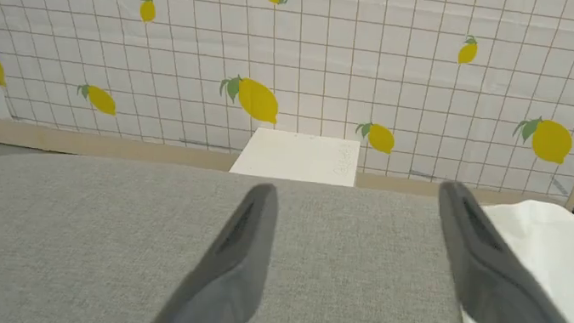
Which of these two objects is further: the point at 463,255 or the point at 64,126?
the point at 64,126

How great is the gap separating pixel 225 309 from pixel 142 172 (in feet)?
1.066

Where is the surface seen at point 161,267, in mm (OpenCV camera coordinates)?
(-78, 67, 273)

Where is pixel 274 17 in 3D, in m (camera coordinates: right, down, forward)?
(-0.023, -0.266, 0.779)

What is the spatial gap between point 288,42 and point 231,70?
0.441 feet

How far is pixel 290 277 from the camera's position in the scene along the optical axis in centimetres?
26.2

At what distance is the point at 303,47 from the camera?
796 mm

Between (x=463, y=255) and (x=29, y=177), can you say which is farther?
(x=29, y=177)

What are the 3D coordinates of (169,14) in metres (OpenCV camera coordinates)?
(-0.220, -0.278, 0.823)

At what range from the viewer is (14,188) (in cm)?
36.6

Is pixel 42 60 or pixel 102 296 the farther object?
pixel 42 60

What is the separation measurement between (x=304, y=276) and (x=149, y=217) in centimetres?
12.9

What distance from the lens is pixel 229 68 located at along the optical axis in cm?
85.4

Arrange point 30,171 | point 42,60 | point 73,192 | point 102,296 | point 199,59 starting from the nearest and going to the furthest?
point 102,296, point 73,192, point 30,171, point 199,59, point 42,60

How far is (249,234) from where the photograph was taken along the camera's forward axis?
9.5 cm

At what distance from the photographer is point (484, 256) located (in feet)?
0.290

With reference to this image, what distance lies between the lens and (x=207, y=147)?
3.196 feet

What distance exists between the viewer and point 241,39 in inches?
32.15

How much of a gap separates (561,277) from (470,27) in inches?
22.33

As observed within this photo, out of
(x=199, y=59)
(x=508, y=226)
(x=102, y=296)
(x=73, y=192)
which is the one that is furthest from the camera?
(x=199, y=59)

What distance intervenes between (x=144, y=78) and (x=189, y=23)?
168 millimetres

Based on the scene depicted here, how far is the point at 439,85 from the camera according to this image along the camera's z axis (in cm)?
77.2

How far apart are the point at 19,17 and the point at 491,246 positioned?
1042 millimetres
